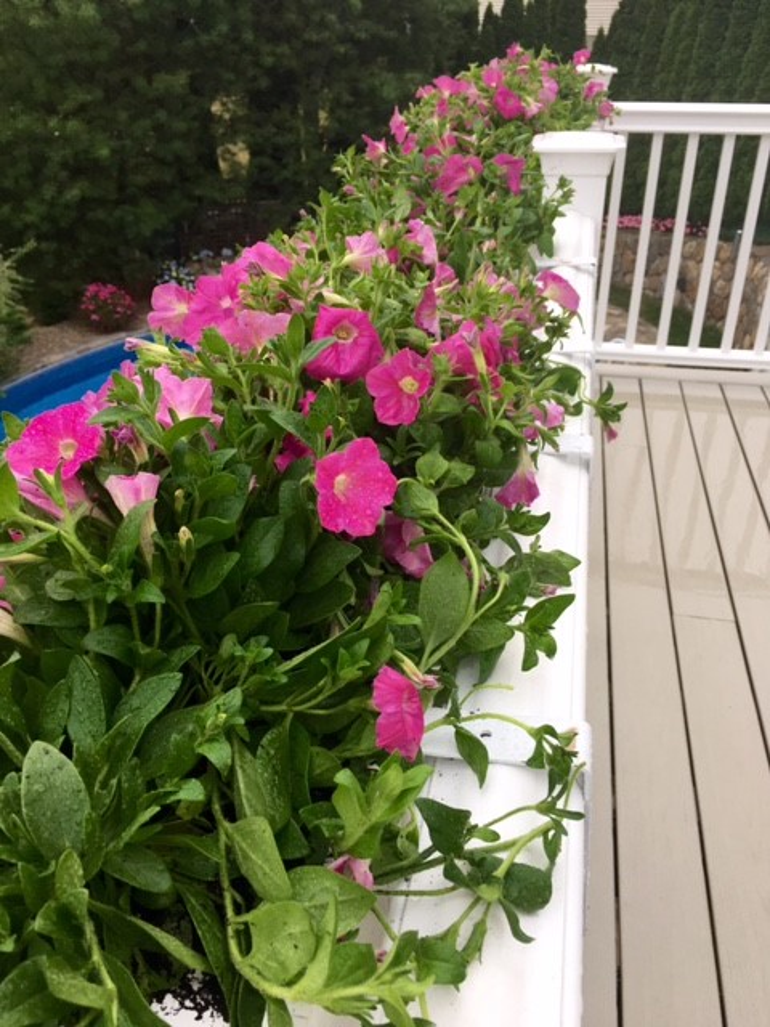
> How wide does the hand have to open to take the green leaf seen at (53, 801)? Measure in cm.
3.5 centimetres.
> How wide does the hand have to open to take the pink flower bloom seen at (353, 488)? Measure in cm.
5.7 centimetres.
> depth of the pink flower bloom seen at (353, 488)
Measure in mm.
841 millimetres.
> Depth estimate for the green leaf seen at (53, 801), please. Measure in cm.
73.6 centimetres.
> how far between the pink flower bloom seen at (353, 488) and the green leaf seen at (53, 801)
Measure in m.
0.250 metres.
